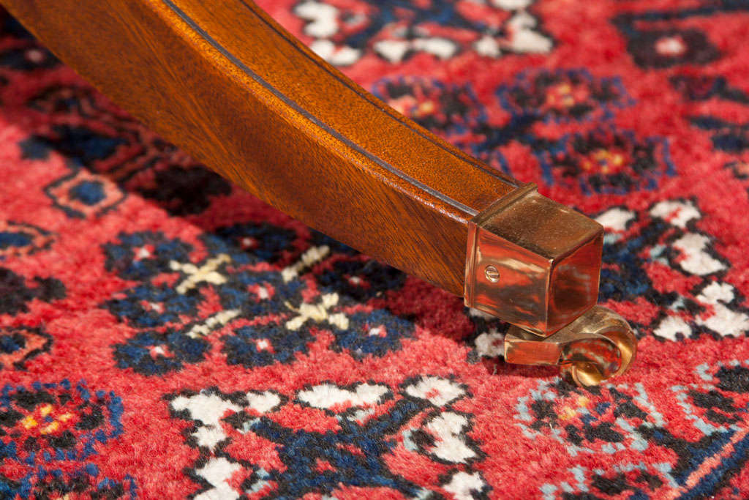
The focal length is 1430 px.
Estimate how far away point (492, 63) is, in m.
0.733
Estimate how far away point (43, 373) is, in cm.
53.9
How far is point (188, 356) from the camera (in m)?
0.544
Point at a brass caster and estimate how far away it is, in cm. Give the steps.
Position in the image: (578, 348)
Edges: (505, 351), (636, 345)
Size in the image = sqrt((636 - 505)**2 + (351 - 345)**2) = 131 px
Real size ~ 4.4 cm
Depth = focal length * real size / size in the image = 1430 * 4.4 / 131 = 48.0 cm
